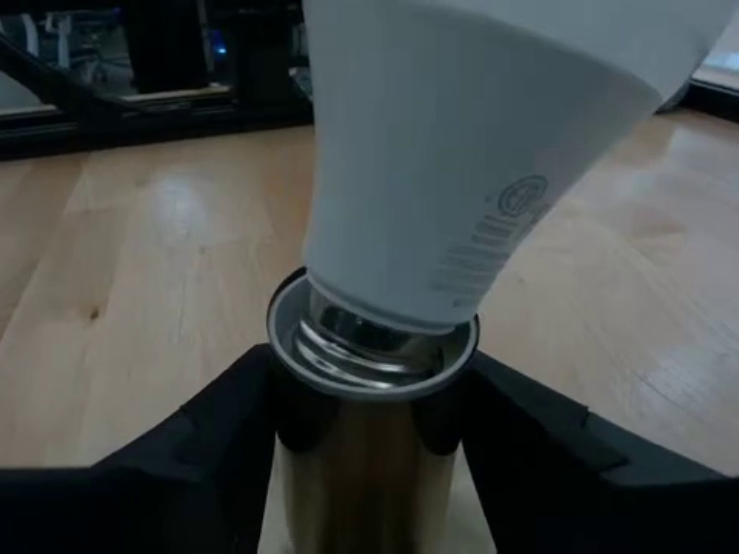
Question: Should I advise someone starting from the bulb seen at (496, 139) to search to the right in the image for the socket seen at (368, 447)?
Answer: no

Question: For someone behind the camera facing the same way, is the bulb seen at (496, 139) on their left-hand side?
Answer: no

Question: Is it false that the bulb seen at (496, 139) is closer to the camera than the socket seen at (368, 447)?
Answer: no

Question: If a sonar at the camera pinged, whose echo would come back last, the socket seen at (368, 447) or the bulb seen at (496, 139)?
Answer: the socket

